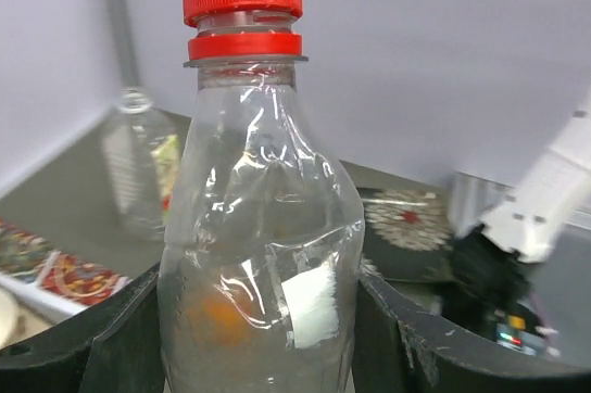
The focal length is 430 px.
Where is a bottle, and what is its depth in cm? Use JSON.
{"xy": [258, 281], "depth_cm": 10.1}
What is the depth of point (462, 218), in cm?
70.6
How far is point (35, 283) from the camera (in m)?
0.591
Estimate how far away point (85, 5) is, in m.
0.807
